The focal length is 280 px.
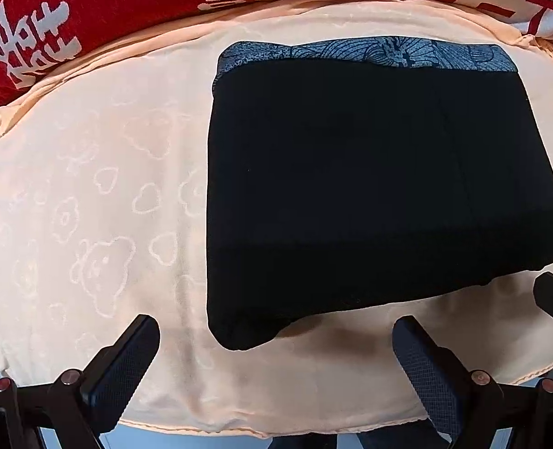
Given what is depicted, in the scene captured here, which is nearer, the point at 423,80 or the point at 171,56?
the point at 423,80

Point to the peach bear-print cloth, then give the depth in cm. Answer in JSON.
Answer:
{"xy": [81, 208], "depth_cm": 26.5}

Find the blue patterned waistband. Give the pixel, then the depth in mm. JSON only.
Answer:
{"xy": [364, 52], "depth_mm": 177}

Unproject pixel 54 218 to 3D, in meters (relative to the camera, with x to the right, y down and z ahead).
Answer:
(-0.271, -0.009, 0.264)

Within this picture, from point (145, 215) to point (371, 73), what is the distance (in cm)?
24.4

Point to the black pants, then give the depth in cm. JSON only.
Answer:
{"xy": [364, 198], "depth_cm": 15.4}

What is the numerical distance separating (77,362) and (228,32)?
1.465 ft

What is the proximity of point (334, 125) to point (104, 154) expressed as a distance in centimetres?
26.5

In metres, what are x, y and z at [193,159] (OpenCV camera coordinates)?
(-0.087, -0.069, 0.281)

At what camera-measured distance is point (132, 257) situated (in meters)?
0.254

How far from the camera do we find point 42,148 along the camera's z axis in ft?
0.957

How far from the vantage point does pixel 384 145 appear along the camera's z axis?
161 millimetres

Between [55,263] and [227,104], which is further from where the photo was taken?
[55,263]

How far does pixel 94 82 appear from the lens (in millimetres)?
311

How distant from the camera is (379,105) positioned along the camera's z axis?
0.168 m

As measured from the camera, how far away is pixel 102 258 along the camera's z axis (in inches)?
9.93

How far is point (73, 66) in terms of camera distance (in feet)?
1.015

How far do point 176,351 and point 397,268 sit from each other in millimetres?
212

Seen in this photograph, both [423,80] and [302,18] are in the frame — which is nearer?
[423,80]

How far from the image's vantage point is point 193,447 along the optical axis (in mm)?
652
